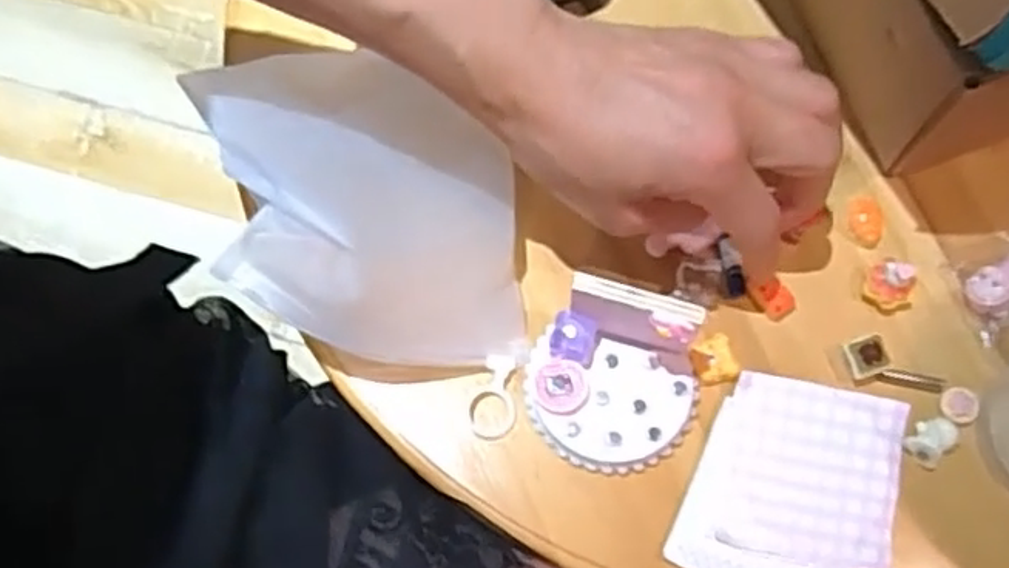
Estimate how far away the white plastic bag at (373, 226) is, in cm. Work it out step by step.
Edge pixels: (211, 269), (515, 267)
Physical span ≈ 13.3 cm
Span in the image = √((515 − 211)² + (269 − 267)²) = 304 px
Focal length ≈ 920 px
Depth = focal length × physical span ÷ span in the image = 920 × 13.3 ÷ 304 = 40.2 cm
